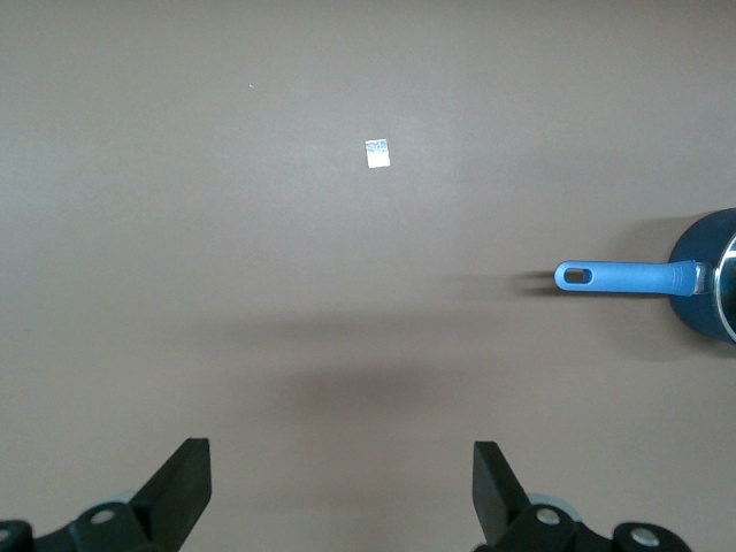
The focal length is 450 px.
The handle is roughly 31 mm across.
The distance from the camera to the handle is 459 mm.
